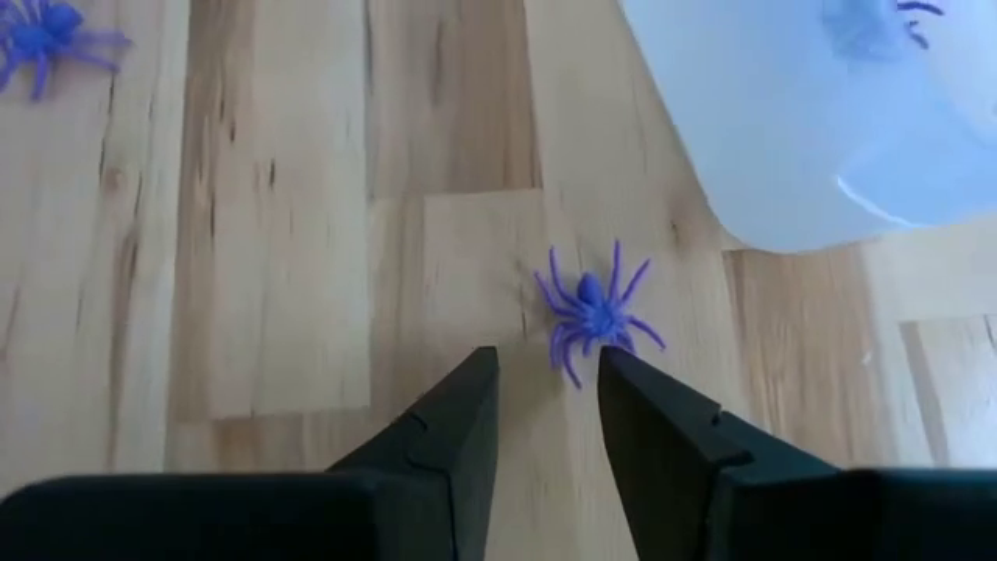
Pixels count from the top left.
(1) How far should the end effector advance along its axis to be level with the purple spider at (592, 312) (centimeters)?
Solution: 1.4 centimeters
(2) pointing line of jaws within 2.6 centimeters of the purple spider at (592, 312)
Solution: Yep
